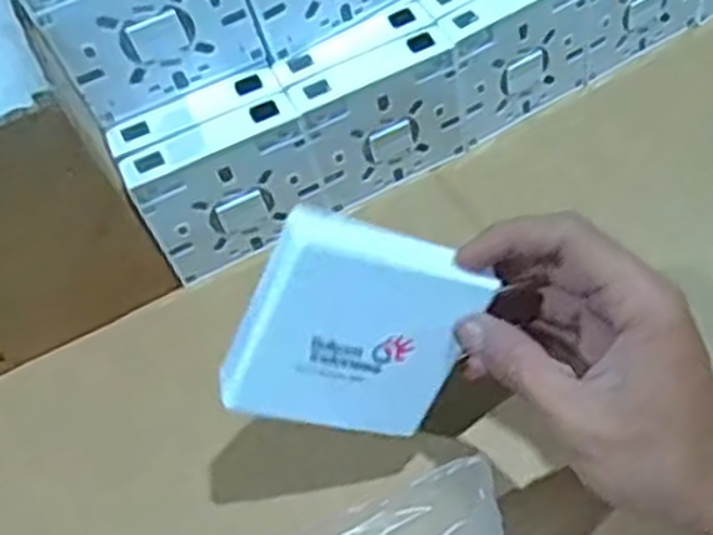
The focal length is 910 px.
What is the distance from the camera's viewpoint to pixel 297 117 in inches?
17.72

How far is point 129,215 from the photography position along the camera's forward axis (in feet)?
1.460

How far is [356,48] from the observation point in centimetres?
46.5

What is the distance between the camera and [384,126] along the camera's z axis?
0.480 metres

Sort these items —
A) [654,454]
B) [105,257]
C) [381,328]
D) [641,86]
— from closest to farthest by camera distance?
[654,454] → [381,328] → [105,257] → [641,86]

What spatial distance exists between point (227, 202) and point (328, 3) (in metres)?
0.112

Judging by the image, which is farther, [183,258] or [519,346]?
[183,258]

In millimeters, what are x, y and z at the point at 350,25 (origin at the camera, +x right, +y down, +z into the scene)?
(-3, -126, 472)

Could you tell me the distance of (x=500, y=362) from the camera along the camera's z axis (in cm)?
35.2

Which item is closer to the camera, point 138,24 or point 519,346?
point 519,346

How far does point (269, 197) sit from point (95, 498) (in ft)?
0.533

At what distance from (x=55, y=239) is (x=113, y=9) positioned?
10.5 cm

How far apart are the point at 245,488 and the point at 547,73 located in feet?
0.909

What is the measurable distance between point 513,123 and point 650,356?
23.1cm

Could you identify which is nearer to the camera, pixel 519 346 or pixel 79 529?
pixel 519 346

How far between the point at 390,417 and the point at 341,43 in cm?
19.5

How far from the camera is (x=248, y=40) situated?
1.487 ft

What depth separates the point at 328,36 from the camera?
0.468 meters

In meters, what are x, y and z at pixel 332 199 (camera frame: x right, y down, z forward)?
(-0.012, -0.038, 0.501)

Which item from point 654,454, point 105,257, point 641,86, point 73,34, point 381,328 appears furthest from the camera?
point 641,86

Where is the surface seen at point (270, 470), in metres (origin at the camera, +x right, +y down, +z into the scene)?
(-0.038, 0.093, 0.437)

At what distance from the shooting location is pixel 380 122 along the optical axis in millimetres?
474

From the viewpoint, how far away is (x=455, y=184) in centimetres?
52.1
